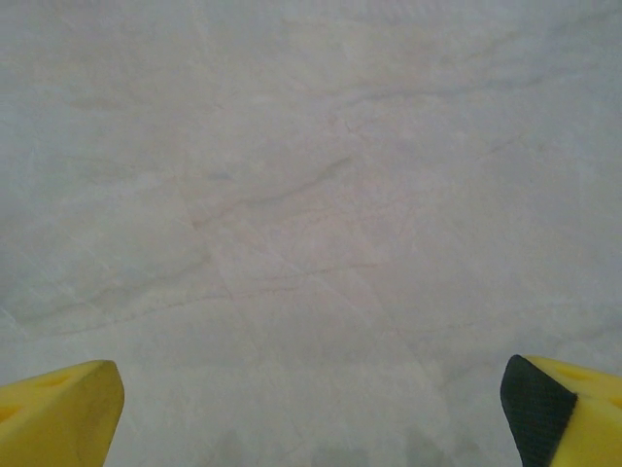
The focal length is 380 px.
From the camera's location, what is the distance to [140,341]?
0.168m

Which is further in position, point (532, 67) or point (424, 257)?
point (532, 67)

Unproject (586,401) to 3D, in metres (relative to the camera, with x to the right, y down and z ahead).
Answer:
(0.050, 0.030, 0.068)

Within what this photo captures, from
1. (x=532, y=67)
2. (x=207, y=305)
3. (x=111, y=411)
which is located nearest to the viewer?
(x=111, y=411)

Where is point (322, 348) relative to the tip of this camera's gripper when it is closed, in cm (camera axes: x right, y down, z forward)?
(0.5, 1.4, 7.0)

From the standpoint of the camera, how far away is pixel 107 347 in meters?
0.167

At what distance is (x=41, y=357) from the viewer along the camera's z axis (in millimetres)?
166

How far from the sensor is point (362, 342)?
0.536 ft

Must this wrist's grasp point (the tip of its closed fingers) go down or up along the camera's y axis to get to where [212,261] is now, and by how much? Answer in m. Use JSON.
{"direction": "up", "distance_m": 0.022}

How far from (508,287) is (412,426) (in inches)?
3.05

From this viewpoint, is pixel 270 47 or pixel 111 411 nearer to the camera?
pixel 111 411

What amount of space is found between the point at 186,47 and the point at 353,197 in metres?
0.193

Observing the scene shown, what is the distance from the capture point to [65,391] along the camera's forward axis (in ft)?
0.245

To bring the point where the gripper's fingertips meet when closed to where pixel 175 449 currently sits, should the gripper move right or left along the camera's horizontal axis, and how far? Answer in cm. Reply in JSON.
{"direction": "left", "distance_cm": 5.2}

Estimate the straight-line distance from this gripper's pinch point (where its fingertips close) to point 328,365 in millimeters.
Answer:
70

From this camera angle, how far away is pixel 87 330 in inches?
6.77

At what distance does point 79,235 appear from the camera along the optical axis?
0.659ft

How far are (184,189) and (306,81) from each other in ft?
0.382

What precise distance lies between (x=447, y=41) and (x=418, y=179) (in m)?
0.141

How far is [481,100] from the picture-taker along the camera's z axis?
0.244 m

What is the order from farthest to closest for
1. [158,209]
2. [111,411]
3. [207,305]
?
[158,209], [207,305], [111,411]

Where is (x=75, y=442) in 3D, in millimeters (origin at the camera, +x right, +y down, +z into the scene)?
(-47, 42, 77)

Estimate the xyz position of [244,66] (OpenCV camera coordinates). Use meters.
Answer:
(-0.045, -0.122, 0.276)

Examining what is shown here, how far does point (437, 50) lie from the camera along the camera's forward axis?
276 millimetres

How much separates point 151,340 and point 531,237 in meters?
0.187

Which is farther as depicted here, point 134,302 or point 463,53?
point 463,53

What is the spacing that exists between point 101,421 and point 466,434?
126 millimetres
